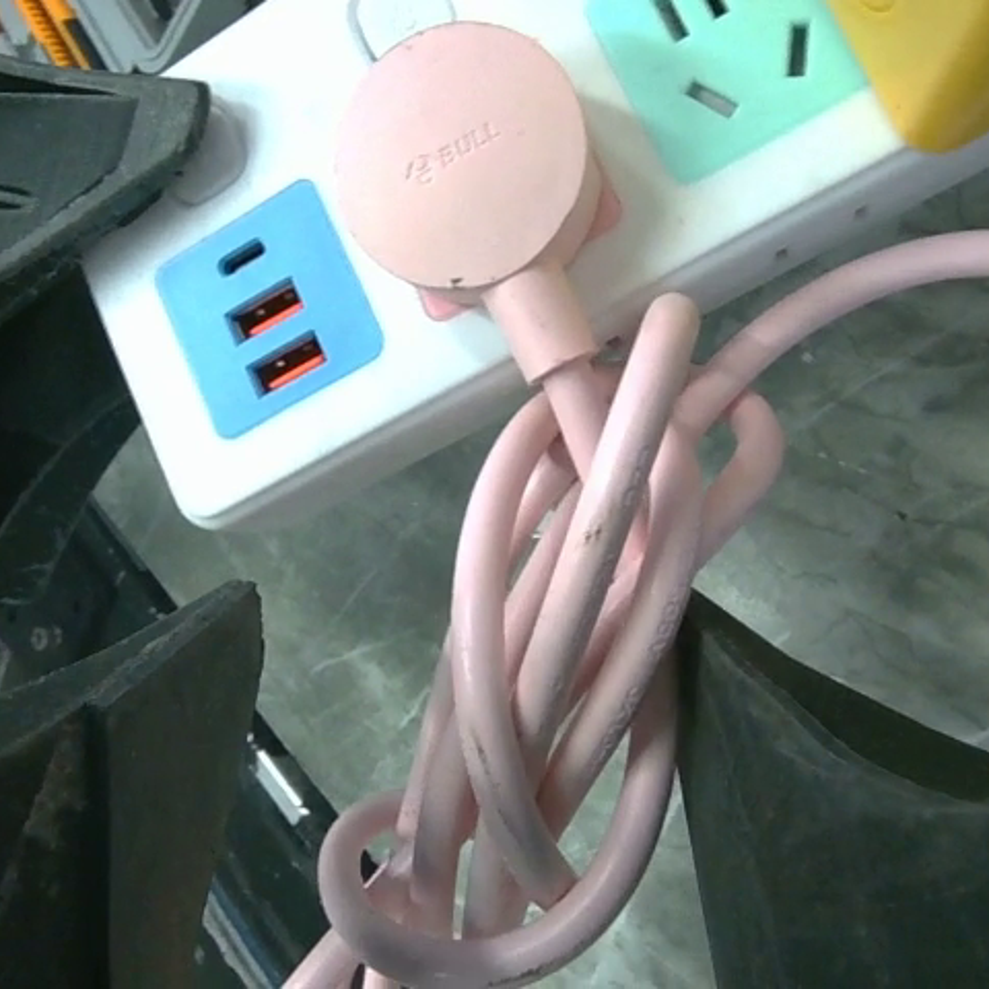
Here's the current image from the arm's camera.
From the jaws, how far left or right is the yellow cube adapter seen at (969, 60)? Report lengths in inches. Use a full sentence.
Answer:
The left/right gap between the gripper fingers and the yellow cube adapter seen at (969, 60) measures 2.4 in to the right.
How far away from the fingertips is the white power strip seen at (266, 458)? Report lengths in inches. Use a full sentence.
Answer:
Distance from the claw tips to the white power strip seen at (266, 458) is estimated at 1.6 in.
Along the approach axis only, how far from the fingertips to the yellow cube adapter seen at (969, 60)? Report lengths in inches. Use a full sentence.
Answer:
Ignoring sideways offset, the yellow cube adapter seen at (969, 60) is ahead of the fingertips along the gripper's pointing direction by 0.8 in.
